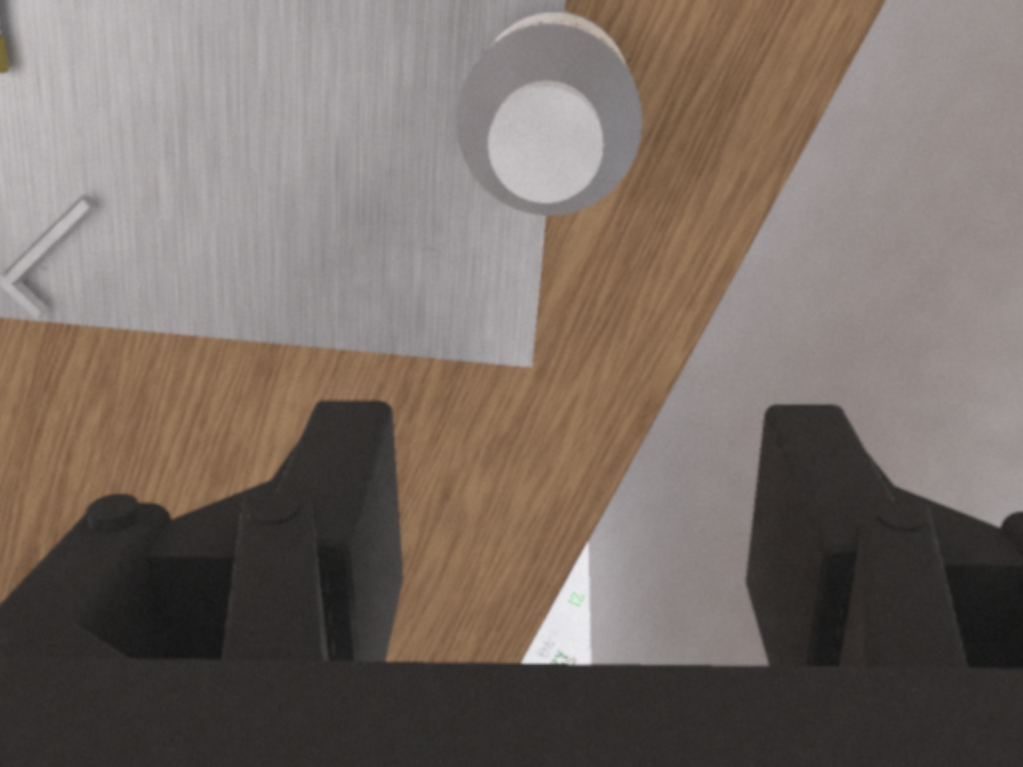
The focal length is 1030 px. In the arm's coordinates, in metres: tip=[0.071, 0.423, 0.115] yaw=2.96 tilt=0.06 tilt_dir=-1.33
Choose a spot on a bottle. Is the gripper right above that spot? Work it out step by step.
Bottle: pixel (550, 115)
Spot straight below the gripper: (575, 187)
Error right in the picture ≈ -0.006 m
Error up in the picture ≈ 0.022 m
Picture right, in the arm's axes = (cos(yaw), sin(yaw)) = (cos(2.96), sin(2.96)) = (-0.984, 0.181)
Picture up, in the arm's axes = (-sin(yaw), cos(yaw)) = (-0.181, -0.984)
Move = error right × picture right + error up × picture up = -0.006 × (-0.984, 0.181) + 0.022 × (-0.181, -0.984) = (0.002, -0.023) m
Goal = tip + move = (0.071, 0.423) + (0.002, -0.023) = (0.073, 0.400) m
Length of the move = √(0.002² + (-0.023)²) = 0.023 m
Lined up (within 0.02 m)? 0.023 ≥ 0.02, so no
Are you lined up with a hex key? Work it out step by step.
Hex key: pixel (40, 253)
Spot straight below the gripper: (575, 187)
Error right in the picture ≈ -0.208 m
Error up in the picture ≈ -0.049 m
Picture right, in the arm's axes = (cos(yaw), sin(yaw)) = (cos(2.96), sin(2.96)) = (-0.984, 0.181)
Picture up, in the arm's axes = (-sin(yaw), cos(yaw)) = (-0.181, -0.984)
Move = error right × picture right + error up × picture up = -0.208 × (-0.984, 0.181) + (-0.049) × (-0.181, -0.984) = (0.214, 0.011) m
Goal = tip + move = (0.071, 0.423) + (0.214, 0.011) = (0.285, 0.434) m
Length of the move = √(0.214² + 0.011²) = 0.214 m
Lined up (within 0.02 m)? 0.214 ≥ 0.02, so no
